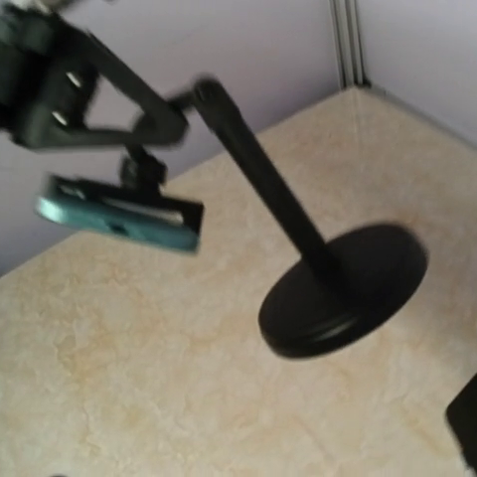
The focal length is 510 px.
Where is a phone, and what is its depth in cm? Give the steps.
Position in the image: (152, 219)
Endpoints: (40, 194), (200, 229)
Apparent span = √((200 − 40)² + (229 − 194)²) = 164 px
Physical span ≈ 6.8 cm
Distance = focal length × physical span / apparent span = 510 × 6.8 / 164 = 21.1 cm
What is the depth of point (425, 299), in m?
0.511
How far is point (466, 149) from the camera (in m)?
0.668
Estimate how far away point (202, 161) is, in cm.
79.5
